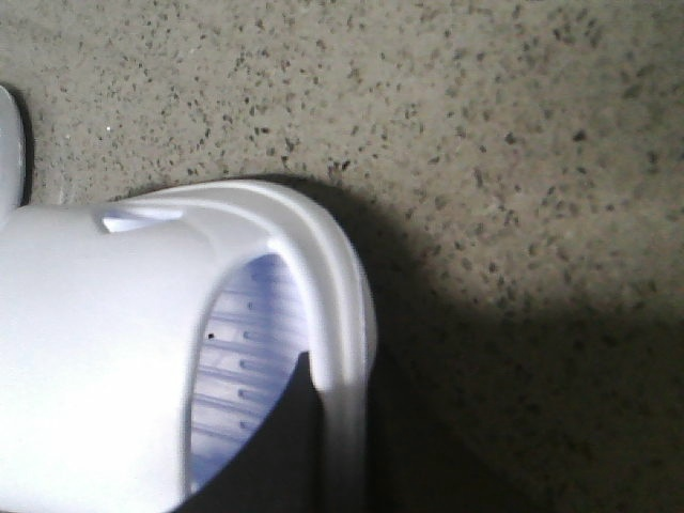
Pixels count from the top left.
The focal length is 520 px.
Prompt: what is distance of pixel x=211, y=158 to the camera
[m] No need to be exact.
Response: The estimated depth of pixel x=211, y=158 from the camera is 0.18 m.

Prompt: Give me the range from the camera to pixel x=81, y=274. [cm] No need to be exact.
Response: Pixel x=81, y=274 lies at roughly 16 cm from the camera.

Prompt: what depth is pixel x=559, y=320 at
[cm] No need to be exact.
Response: In this image, the depth of pixel x=559, y=320 is roughly 11 cm.

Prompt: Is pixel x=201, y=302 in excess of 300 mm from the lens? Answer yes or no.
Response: No

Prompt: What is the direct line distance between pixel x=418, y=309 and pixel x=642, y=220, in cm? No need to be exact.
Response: A string stretched from pixel x=418, y=309 to pixel x=642, y=220 would measure 5 cm.

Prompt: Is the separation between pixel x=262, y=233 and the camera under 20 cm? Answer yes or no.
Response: Yes

